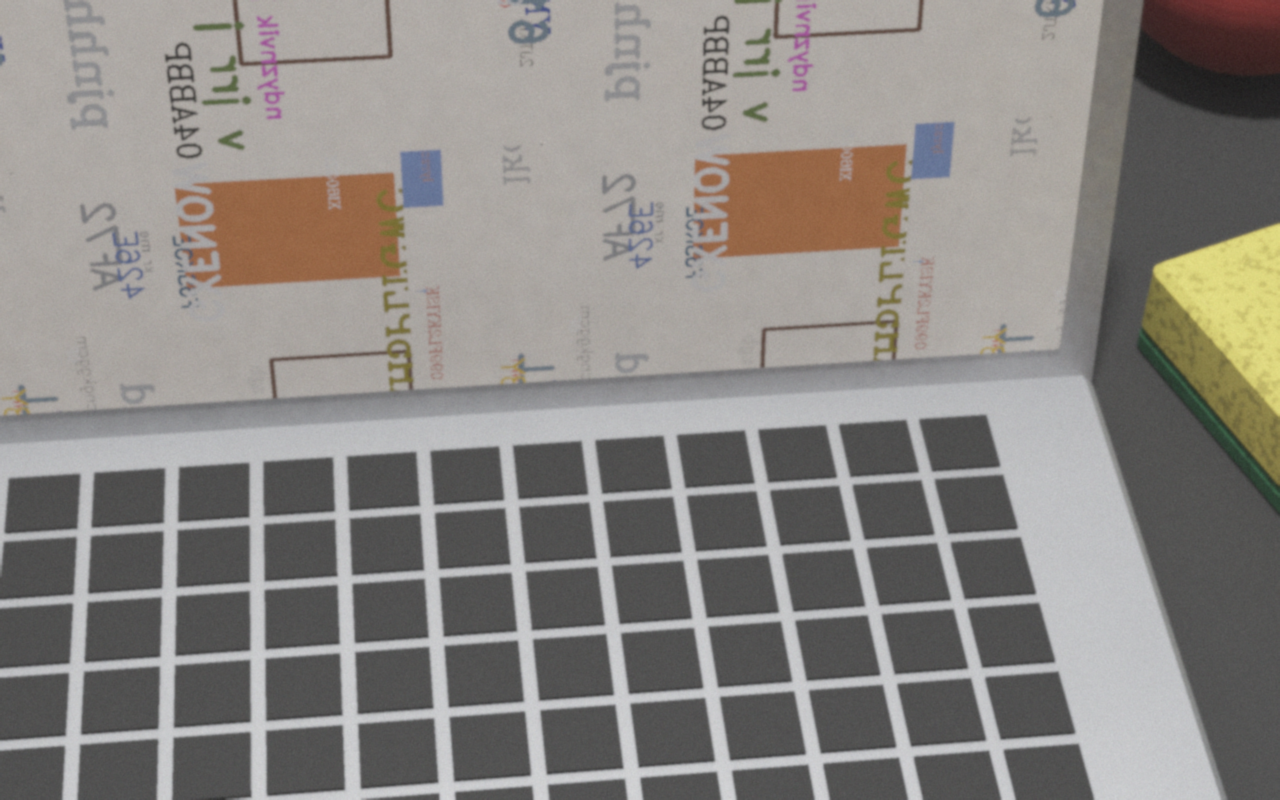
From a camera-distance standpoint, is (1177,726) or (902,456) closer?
(1177,726)

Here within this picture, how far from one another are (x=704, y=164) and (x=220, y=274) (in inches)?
4.31

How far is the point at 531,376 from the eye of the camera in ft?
1.936

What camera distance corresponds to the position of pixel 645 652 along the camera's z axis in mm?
546

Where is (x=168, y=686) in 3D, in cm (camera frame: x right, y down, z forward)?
(-9.9, 6.0, 53.9)

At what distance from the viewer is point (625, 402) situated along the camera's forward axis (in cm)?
59.8

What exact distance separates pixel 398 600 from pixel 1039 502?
0.481ft

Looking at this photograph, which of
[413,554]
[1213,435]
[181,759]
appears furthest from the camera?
[1213,435]

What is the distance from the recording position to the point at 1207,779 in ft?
1.732

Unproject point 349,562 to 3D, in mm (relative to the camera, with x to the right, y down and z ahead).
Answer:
(-64, 36, 563)

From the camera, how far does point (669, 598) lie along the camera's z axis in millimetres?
557

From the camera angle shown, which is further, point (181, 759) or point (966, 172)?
point (966, 172)

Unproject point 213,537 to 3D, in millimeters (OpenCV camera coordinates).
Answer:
(-94, 30, 566)

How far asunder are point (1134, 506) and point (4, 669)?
0.258 meters

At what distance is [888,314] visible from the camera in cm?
59.1

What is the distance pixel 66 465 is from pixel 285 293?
0.215 ft

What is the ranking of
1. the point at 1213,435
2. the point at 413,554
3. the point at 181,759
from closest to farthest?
the point at 181,759 → the point at 413,554 → the point at 1213,435

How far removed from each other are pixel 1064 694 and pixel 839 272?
0.110 meters

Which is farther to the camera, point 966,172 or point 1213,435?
point 1213,435

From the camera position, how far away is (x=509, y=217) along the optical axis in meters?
0.564

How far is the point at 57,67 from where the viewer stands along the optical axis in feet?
1.738

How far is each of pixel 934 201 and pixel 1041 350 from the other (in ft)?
0.172

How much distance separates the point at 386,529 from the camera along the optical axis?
0.569 metres
